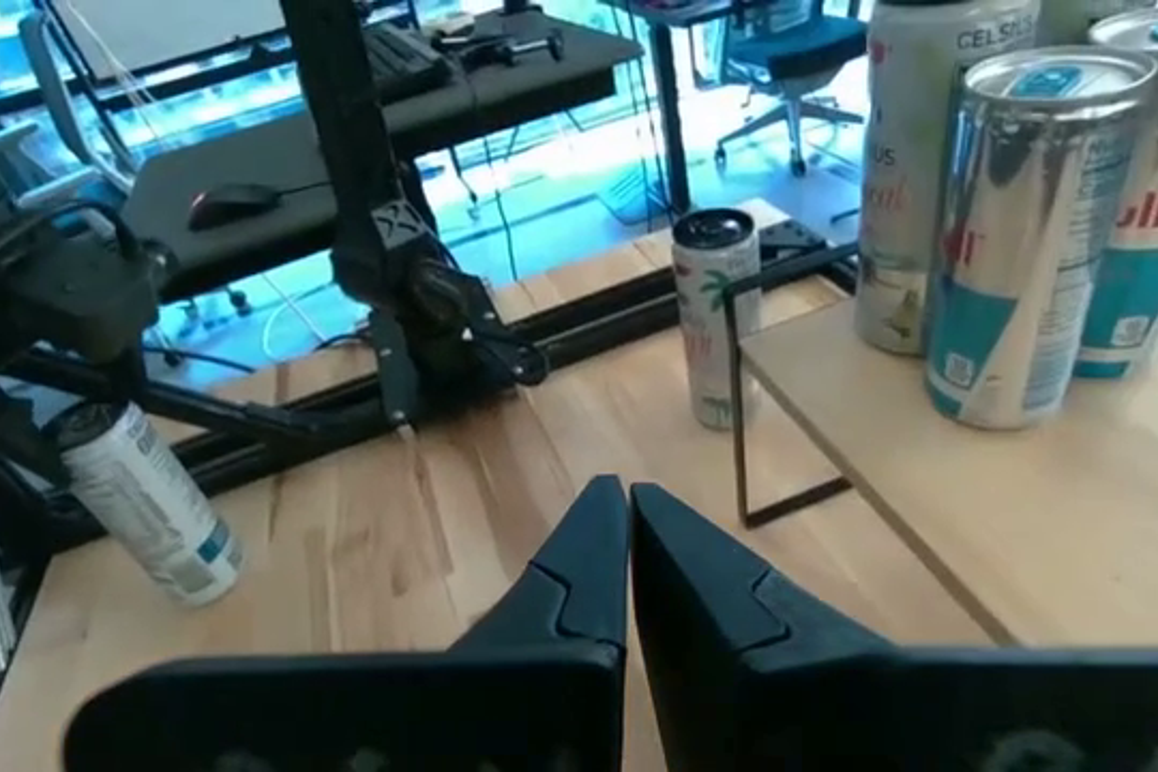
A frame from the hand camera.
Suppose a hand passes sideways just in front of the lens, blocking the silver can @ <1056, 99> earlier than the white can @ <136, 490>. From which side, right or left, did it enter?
right
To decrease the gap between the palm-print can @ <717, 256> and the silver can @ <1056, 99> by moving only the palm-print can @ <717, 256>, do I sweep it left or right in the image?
right
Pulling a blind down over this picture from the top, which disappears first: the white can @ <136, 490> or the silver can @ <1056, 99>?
the silver can
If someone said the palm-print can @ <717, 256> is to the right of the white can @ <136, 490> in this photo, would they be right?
yes
